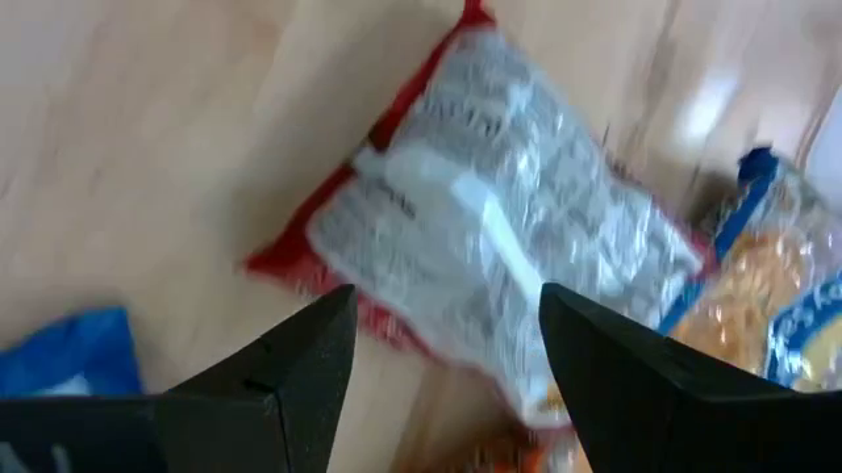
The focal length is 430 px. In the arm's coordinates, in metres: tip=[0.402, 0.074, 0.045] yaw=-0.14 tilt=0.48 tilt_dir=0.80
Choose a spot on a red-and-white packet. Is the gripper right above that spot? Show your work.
Red-and-white packet: pixel (499, 250)
Spot straight below the gripper: (450, 303)
Offset right in the picture ≈ 0.014 m
Offset up in the picture ≈ 0.014 m
Picture right, in the arm's axes = (cos(yaw), sin(yaw)) = (cos(-0.14), sin(-0.14)) = (0.990, -0.140)
Picture up, in the arm's axes = (-sin(yaw), cos(yaw)) = (0.140, 0.990)
Move = offset right * picture right + offset up * picture up = 0.014 * (0.990, -0.140) + 0.014 * (0.140, 0.990) = (0.016, 0.012) m
Goal = tip + move = (0.402, 0.074) + (0.016, 0.012) = (0.418, 0.086) m
Length of the move = sqrt(0.016^2 + 0.012^2) = 0.02000 m
Lined up (within 0.02 m)? 0.02000 >= 0.02, so no
